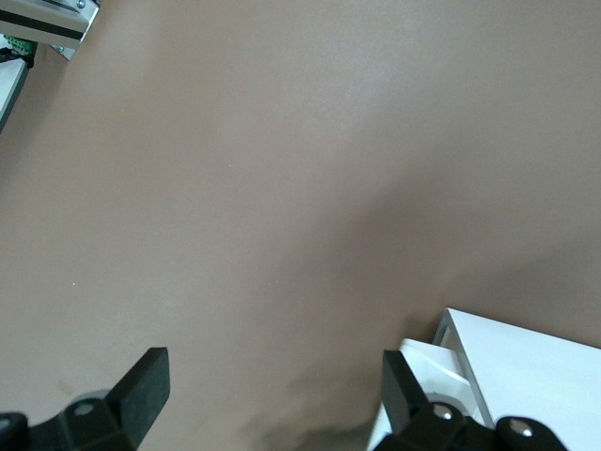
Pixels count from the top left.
<question>How far is the surface at (54, 65) from me, looking through this camera in millimetres?</question>
<answer>454 mm</answer>
<question>Identify whichever of the surface at (496, 297) and the surface at (95, 266) lies farther from the camera.</question>
<answer>the surface at (95, 266)</answer>
<question>What's the 3D distance the surface at (360, 316) to the surface at (71, 21) in millimetres?</question>
<answer>494 mm</answer>
<question>How far from the camera would you say the surface at (71, 21) is in millimetres?</question>
<answer>404 mm</answer>
<question>Quick one: depth of the surface at (39, 273) in millimetres?</question>
<answer>560 mm</answer>
<question>How far from the camera would you say the surface at (360, 316) is in millimetres?</question>
<answer>491 mm</answer>
<question>Is the camera more than 200 mm away from the surface at (439, 230)? Reply YES or NO.</question>
<answer>YES</answer>
